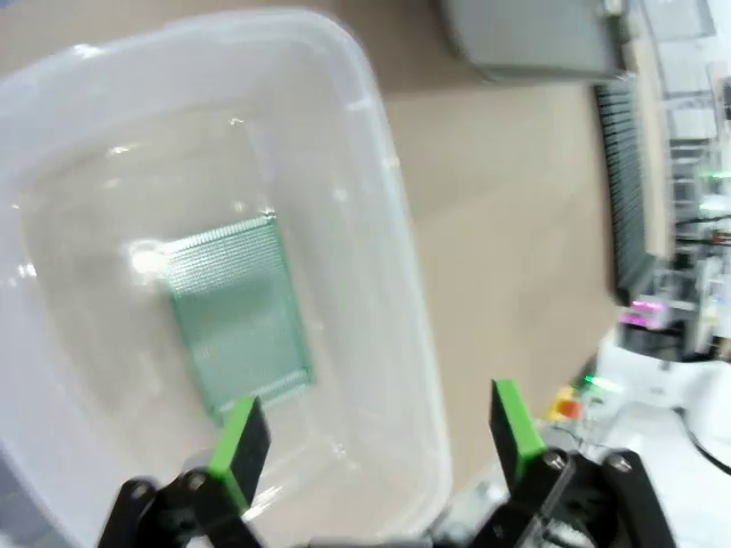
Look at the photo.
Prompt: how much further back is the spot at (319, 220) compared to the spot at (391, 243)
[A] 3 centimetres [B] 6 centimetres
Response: B

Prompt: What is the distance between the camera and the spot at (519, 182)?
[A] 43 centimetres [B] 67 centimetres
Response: A

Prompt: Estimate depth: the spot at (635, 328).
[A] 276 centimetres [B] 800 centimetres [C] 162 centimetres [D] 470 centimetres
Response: A

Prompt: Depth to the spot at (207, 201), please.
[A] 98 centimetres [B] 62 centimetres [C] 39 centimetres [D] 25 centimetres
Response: D

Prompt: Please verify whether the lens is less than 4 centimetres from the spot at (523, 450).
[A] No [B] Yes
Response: A

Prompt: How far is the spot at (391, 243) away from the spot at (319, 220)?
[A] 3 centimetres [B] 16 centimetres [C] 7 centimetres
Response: C

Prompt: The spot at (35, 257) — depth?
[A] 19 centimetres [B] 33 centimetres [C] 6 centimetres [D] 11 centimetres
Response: A

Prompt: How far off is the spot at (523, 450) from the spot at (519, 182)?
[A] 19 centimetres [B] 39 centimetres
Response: B

